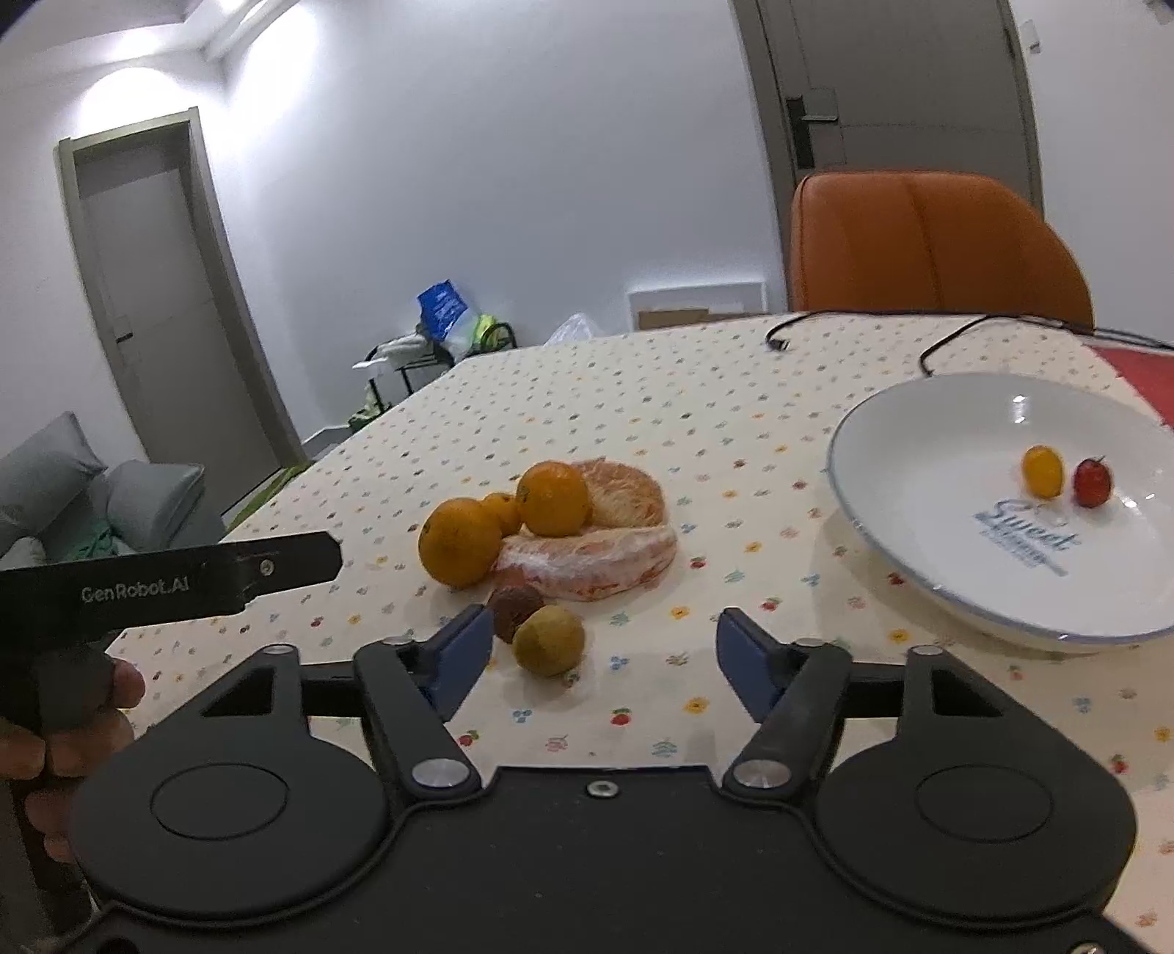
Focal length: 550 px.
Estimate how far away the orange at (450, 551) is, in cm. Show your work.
Physical span: about 4.2 cm
Edge pixels: (429, 573), (490, 512)
Span in pixels = sqrt((490 - 429)^2 + (573 - 512)^2) = 86 px
Depth = focal length * physical span / span in pixels = 550 * 4.2 / 86 = 26.9 cm
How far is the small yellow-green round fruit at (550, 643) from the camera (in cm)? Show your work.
Physical span: about 2.5 cm
Edge pixels: (526, 619), (573, 666)
Span in pixels = sqrt((573 - 526)^2 + (666 - 619)^2) = 66 px
Depth = focal length * physical span / span in pixels = 550 * 2.5 / 66 = 20.8 cm
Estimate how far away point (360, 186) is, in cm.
187.9
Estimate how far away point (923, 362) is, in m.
0.375
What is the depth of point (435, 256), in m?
1.955
